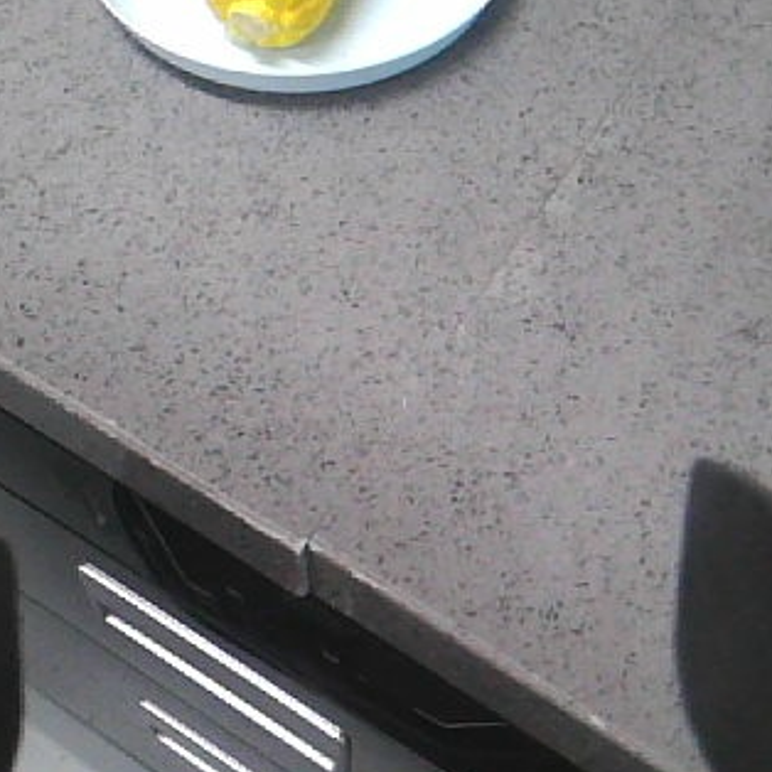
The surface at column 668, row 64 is 0 in above the work surface.
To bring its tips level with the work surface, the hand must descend 9 in.
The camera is 14 in above the work surface.
